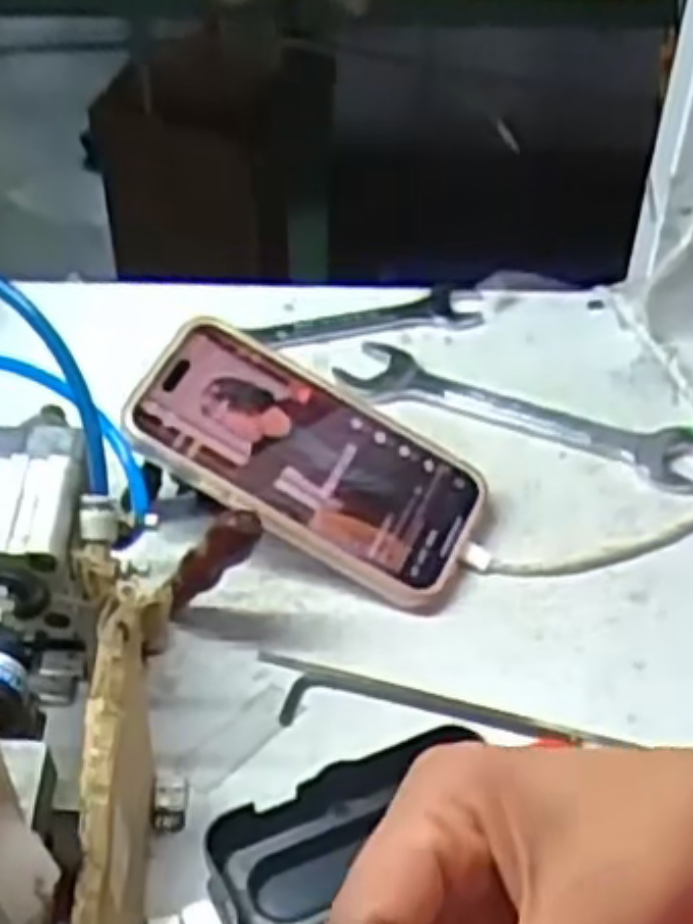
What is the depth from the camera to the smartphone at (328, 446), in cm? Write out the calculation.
Edge pixels: (147, 372), (463, 558)
Real size across the line of sight ≈ 15.7 cm
Size in the image = √((463 - 147)² + (558 - 372)²) = 367 px
Focal length ≈ 1230 px
Depth = focal length · real size / size in the image = 1230 · 15.7 / 367 = 52.6 cm
